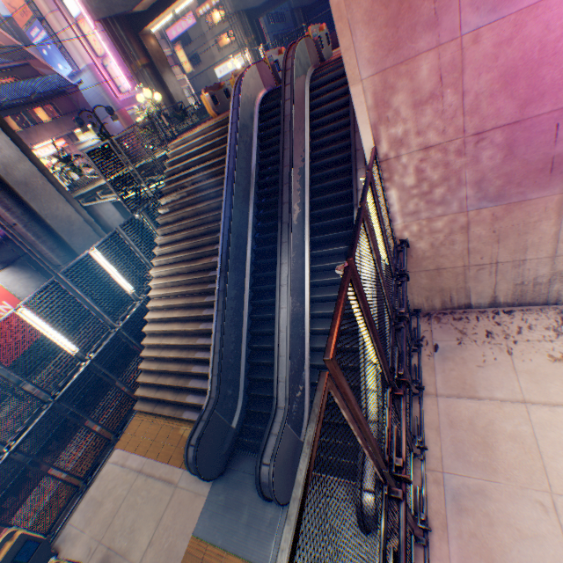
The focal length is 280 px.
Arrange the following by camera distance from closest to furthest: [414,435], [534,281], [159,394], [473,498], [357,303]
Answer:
[357,303] < [473,498] < [414,435] < [534,281] < [159,394]

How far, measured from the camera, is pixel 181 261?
33.3 ft

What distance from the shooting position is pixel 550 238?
5.75 m

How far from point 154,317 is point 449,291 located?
9.36 m

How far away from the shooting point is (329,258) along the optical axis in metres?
7.71

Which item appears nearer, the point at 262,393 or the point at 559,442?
the point at 559,442

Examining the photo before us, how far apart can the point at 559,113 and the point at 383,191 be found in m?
2.79

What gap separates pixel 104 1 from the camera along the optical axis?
17703mm

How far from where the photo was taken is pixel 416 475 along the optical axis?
5.37m

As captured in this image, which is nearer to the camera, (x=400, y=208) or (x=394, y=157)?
(x=394, y=157)

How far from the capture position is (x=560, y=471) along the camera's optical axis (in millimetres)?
4660

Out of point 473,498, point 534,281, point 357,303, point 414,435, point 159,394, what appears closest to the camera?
point 357,303

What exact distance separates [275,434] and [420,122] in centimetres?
663

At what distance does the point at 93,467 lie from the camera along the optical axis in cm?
847

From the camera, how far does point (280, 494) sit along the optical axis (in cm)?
548

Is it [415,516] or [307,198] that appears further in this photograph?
[307,198]

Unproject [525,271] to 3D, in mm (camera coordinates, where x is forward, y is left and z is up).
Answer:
(6371, -5525, 229)

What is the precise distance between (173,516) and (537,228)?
10178 mm

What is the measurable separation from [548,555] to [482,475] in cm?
110

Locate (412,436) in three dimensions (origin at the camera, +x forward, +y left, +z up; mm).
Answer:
(5750, -2668, -3171)

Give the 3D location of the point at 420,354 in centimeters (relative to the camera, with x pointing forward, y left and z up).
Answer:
(711, -350, -186)

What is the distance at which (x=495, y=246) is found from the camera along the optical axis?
20.3ft

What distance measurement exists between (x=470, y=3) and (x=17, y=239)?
18.5 metres
